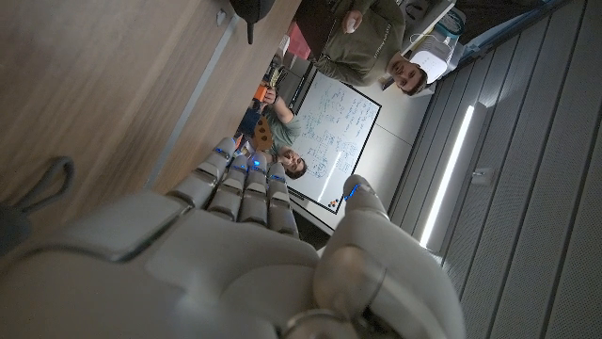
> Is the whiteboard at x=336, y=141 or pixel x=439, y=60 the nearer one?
Pixel x=439, y=60.
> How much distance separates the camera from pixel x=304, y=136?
2.12 m.
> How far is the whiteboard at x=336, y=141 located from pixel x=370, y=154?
0.58 m.
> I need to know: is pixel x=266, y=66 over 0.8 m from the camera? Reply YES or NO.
NO.
